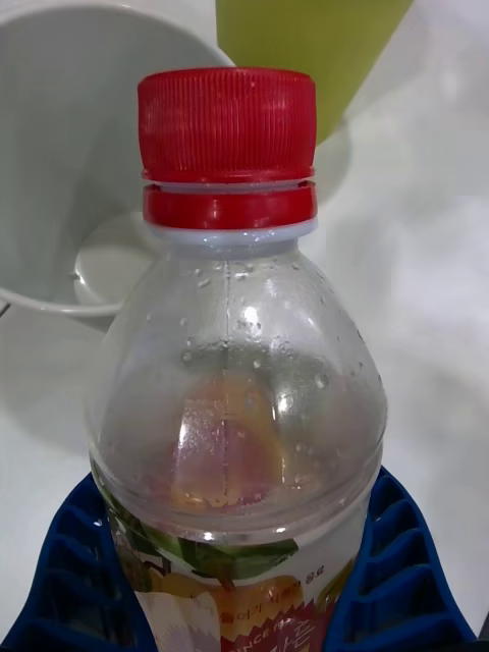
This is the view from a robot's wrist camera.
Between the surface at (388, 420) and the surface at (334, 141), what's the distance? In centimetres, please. Approximately 35.4 centimeters.
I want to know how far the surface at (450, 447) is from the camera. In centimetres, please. Approximately 44.6 centimeters.
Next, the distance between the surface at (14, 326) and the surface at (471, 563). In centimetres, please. Approximately 54.9 centimeters.
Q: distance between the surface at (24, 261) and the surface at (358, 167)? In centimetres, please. Approximately 40.2 centimeters.
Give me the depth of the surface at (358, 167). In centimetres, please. Approximately 51.0 centimeters.
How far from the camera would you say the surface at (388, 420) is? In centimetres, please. Approximately 44.7 centimeters.
